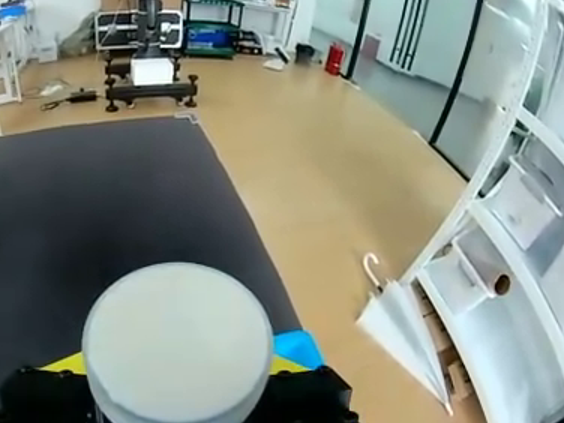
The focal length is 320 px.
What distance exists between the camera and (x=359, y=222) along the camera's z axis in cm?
174.9

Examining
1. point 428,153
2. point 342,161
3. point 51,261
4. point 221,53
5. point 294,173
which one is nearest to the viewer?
point 51,261

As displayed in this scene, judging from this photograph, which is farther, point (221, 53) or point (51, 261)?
point (221, 53)

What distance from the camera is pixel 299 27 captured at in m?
4.215

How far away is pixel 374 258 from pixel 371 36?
3.136 metres

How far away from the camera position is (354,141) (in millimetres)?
2504

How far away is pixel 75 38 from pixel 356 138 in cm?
317.2

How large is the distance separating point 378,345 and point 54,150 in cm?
127.6

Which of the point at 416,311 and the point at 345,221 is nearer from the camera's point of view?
the point at 416,311

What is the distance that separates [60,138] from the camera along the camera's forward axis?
0.405 m

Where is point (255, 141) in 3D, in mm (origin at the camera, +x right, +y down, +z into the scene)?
(-163, -466, 2097)

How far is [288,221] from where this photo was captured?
159.4 centimetres

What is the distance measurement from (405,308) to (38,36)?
4307mm

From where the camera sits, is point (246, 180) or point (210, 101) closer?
point (246, 180)

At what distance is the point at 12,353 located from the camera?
0.574 ft

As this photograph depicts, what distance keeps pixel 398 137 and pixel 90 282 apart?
3076 mm

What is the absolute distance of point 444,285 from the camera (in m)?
1.250

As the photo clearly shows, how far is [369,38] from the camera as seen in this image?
348.0 cm

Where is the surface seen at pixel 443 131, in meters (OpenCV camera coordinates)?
(1.752, -0.835, 2.973)

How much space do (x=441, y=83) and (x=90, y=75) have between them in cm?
349.6

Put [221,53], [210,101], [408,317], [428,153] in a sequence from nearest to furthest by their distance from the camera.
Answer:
[408,317], [210,101], [428,153], [221,53]

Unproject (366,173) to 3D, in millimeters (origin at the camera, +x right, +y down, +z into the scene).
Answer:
(609, -269, 2187)

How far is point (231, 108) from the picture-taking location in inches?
94.26
